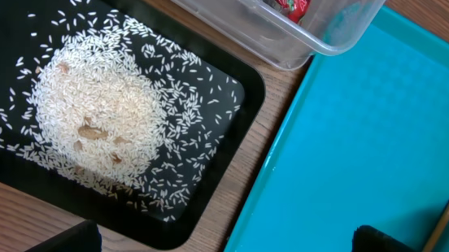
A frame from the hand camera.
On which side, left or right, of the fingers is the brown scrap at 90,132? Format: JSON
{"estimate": "left"}

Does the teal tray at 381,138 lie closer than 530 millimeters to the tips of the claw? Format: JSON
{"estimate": true}

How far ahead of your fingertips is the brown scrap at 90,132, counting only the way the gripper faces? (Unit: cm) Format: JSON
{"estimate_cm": 15.9}

